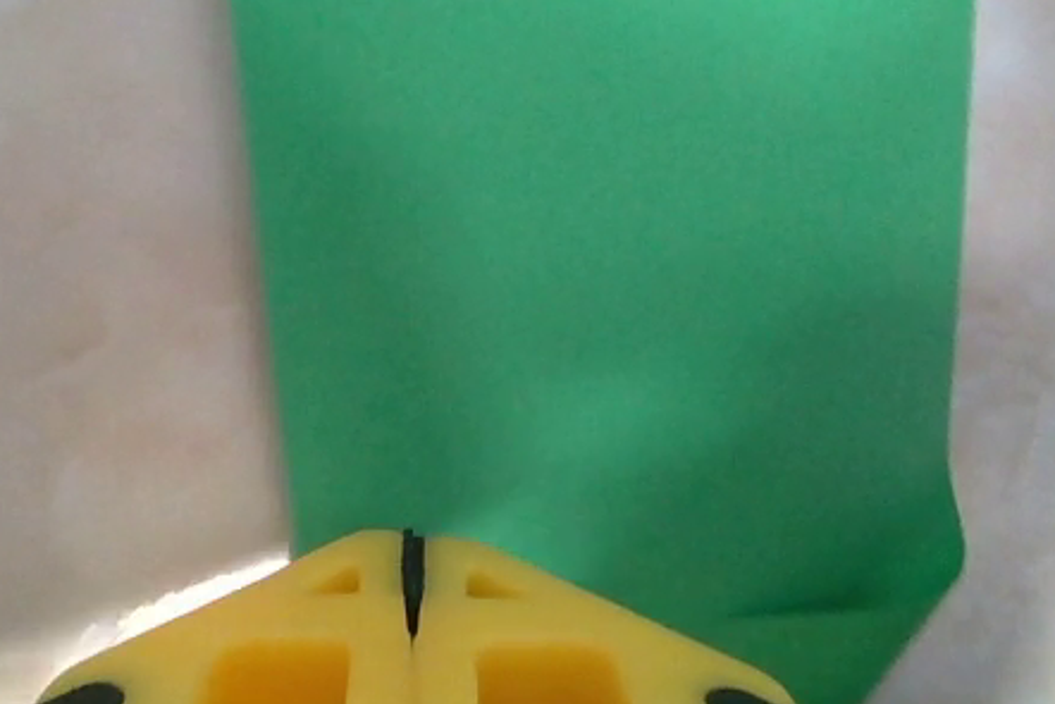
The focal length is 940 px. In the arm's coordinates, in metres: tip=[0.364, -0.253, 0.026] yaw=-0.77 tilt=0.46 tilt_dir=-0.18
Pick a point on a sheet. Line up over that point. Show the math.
Sheet: pixel (614, 213)
Spot straight below the gripper: (373, 531)
Error right in the picture ≈ 0.028 m
Error up in the picture ≈ 0.034 m
Picture right, in the arm's axes = (cos(yaw), sin(yaw)) = (cos(-0.77), sin(-0.77)) = (0.718, -0.696)
Picture up, in the arm's axes = (-sin(yaw), cos(yaw)) = (0.696, 0.718)
Move = error right × picture right + error up × picture up = 0.028 × (0.718, -0.696) + 0.034 × (0.696, 0.718) = (0.044, 0.005) m
Goal = tip + move = (0.364, -0.253) + (0.044, 0.005) = (0.408, -0.248) m
Distance to move = √(0.044² + 0.005²) = 0.044 m
Lined up before moving (within 0.02 m)? 0.044 ≥ 0.02, so no
